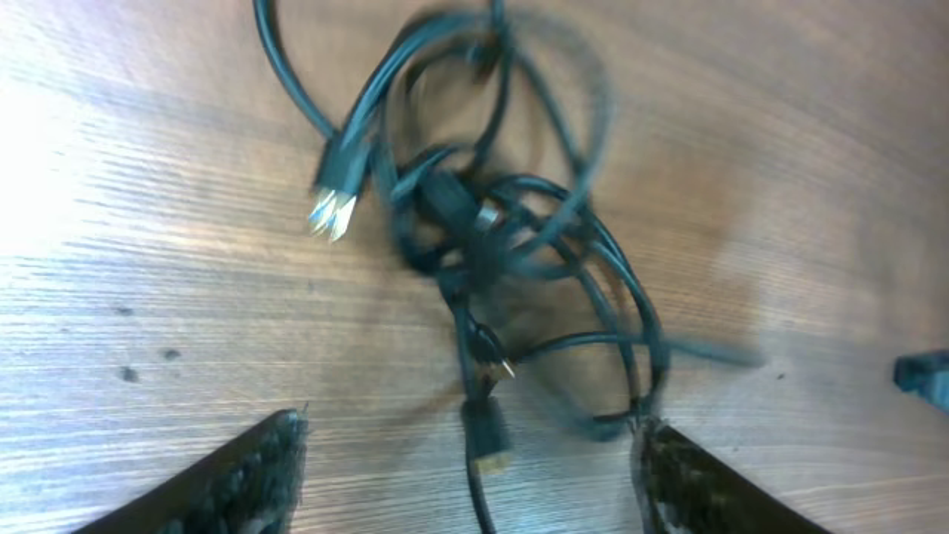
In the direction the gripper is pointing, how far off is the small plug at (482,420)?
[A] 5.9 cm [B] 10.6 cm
[B]
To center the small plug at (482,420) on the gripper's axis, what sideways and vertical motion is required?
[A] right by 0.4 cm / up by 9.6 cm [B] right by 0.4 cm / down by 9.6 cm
[B]
